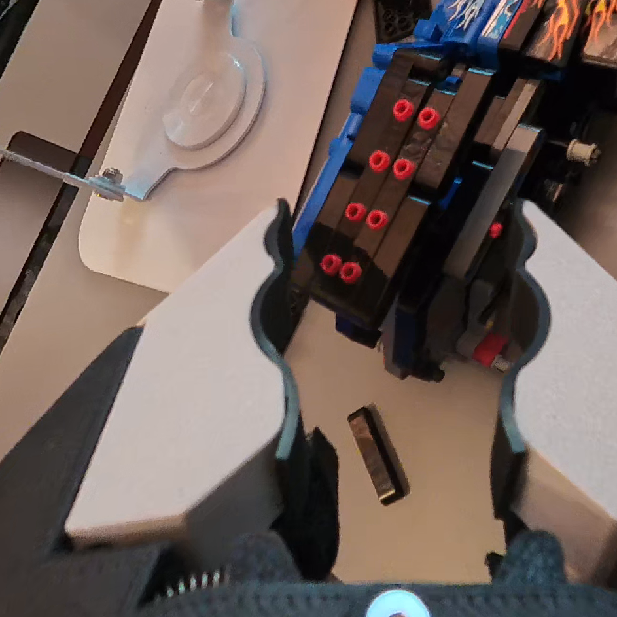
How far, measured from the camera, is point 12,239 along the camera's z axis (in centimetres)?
42.8

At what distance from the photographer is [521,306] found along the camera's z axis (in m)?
0.099

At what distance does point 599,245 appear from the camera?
0.186m

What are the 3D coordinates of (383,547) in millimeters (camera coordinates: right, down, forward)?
(34, 95, 220)

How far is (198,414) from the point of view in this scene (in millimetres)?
80

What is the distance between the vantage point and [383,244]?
0.468 feet

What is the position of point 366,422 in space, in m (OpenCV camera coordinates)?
(0.028, 0.047, 0.226)

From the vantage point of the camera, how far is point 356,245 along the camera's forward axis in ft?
0.480

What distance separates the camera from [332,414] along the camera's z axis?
0.244 meters

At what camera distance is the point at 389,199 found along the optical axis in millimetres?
143

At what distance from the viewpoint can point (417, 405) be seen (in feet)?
0.724
